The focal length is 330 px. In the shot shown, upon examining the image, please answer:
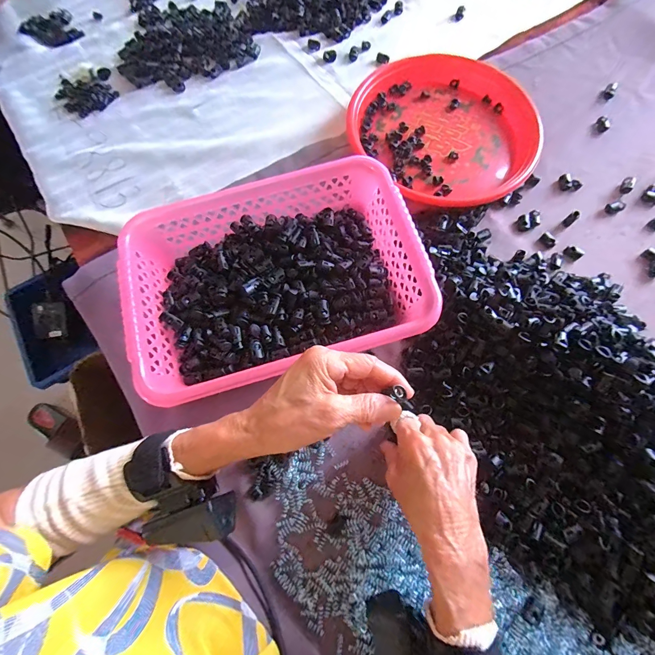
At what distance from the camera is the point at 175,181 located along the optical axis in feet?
1.587

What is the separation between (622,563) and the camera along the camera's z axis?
288mm

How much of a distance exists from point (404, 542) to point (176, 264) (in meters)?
0.405

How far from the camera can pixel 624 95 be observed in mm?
489

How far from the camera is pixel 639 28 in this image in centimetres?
51.4

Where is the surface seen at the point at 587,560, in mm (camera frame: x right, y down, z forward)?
(232, 208, 298)

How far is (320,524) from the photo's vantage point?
1.110 feet

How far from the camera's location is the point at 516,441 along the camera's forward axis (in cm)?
33.9

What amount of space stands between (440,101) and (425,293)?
0.348 metres

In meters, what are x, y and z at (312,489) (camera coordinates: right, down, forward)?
(-0.015, 0.169, 0.347)

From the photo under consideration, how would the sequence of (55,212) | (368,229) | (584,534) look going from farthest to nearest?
(55,212)
(368,229)
(584,534)

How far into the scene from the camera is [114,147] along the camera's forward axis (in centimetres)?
49.5

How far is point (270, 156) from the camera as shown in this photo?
0.485 metres

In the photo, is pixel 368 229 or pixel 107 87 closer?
pixel 368 229

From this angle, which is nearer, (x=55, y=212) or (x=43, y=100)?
(x=55, y=212)

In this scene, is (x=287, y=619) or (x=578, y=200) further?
(x=578, y=200)

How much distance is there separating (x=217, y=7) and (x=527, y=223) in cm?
62.9

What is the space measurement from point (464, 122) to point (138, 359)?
0.529m

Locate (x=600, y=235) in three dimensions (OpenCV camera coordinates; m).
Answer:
(0.351, -0.118, 0.430)

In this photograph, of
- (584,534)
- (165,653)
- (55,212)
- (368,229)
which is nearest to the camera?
(165,653)

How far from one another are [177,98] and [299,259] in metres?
0.370

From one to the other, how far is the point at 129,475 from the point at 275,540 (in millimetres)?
171

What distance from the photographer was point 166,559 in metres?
0.291
